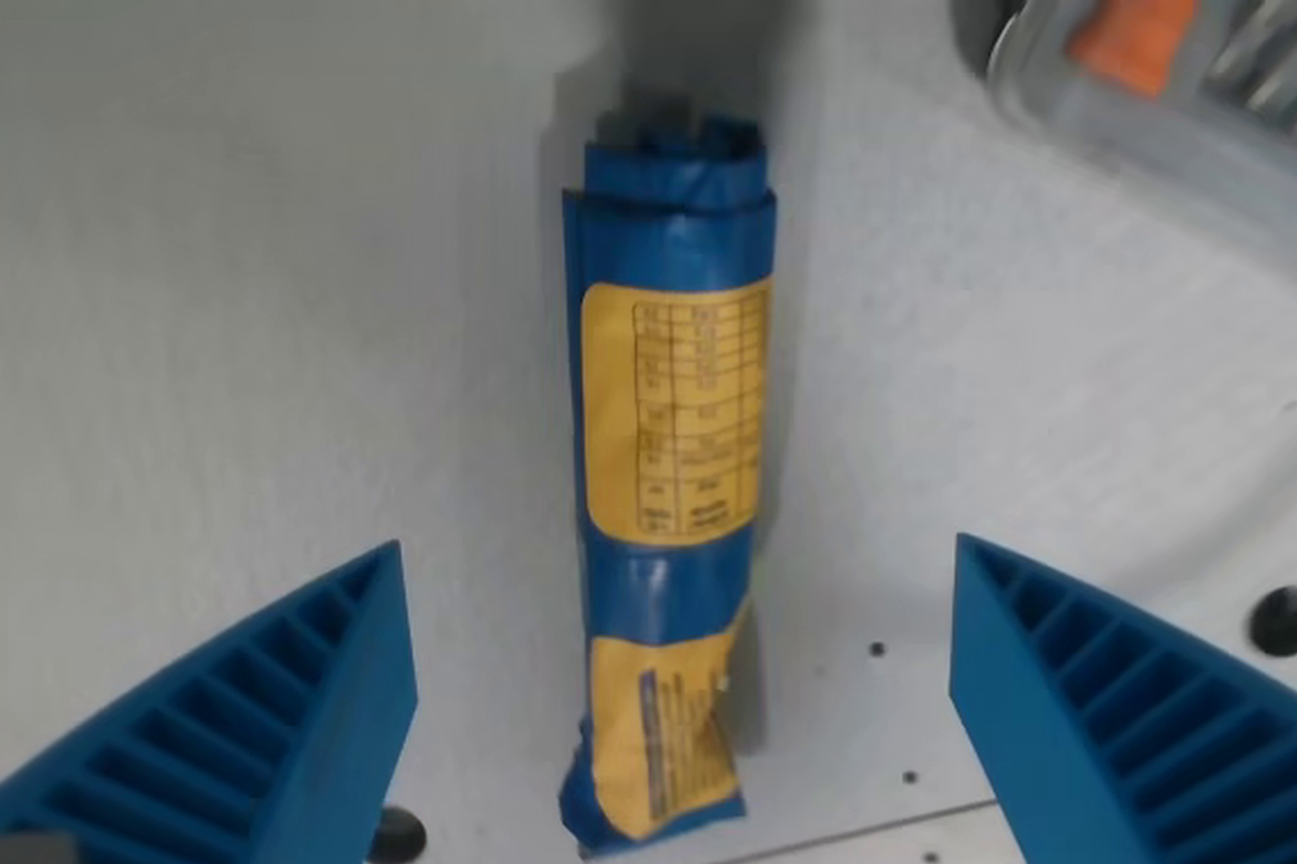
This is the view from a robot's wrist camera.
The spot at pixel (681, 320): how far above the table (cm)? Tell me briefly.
Its height is 3.4 cm.
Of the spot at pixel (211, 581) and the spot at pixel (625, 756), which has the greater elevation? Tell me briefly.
The spot at pixel (625, 756) is higher.
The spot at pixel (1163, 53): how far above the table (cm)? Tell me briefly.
It's 1.7 cm up.
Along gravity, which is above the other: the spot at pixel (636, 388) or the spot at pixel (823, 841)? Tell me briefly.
It's the spot at pixel (636, 388).
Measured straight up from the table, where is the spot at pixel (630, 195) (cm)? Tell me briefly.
Its height is 2.7 cm.
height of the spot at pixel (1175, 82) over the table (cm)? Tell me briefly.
Its height is 1.6 cm.
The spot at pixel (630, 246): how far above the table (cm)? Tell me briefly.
Its height is 3.1 cm.
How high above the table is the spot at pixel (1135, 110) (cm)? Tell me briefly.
It's 1.8 cm up.
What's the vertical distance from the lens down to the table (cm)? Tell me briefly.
It's 26.3 cm up.
